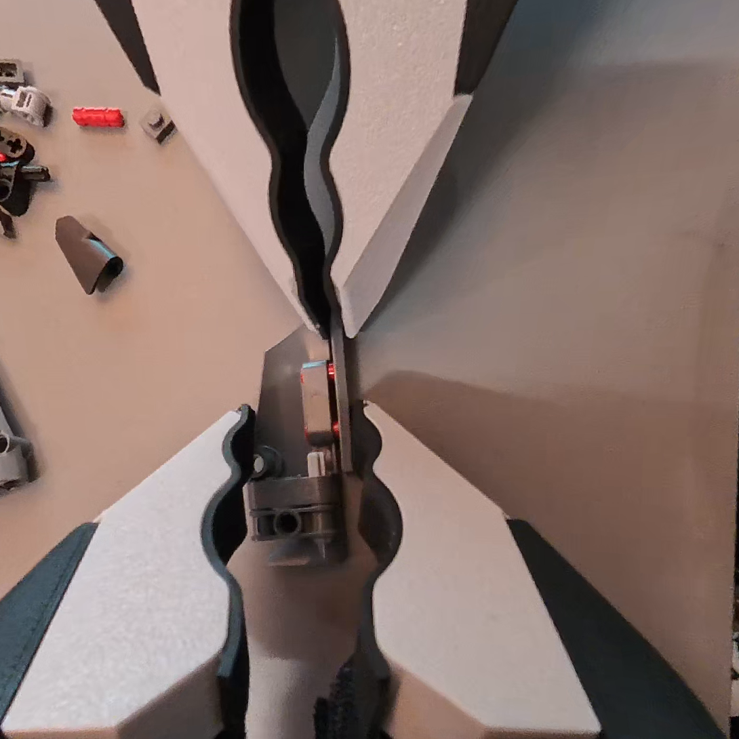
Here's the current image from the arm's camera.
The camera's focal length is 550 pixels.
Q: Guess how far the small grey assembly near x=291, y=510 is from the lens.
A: 134 mm.
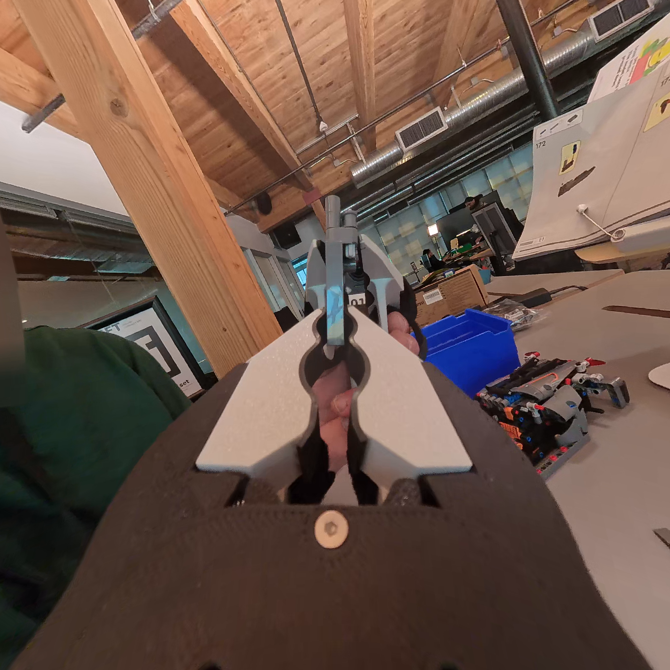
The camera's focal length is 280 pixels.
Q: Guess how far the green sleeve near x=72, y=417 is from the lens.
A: 271 mm.
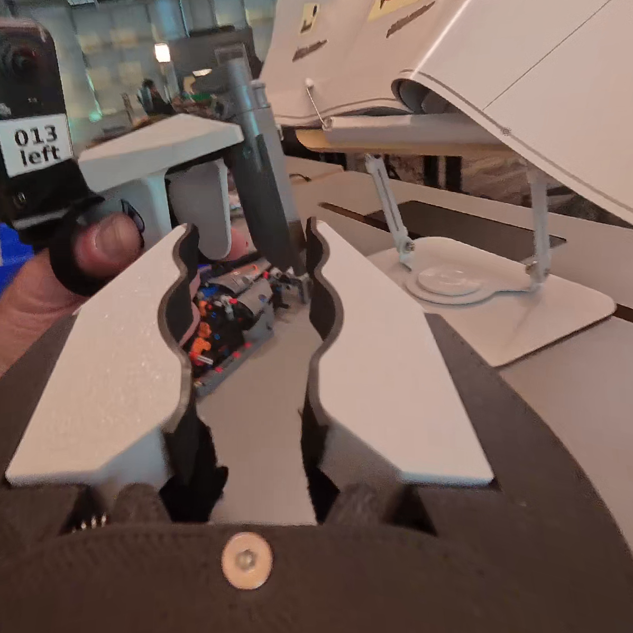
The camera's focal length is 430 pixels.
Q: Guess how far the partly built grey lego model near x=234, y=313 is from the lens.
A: 397 mm.
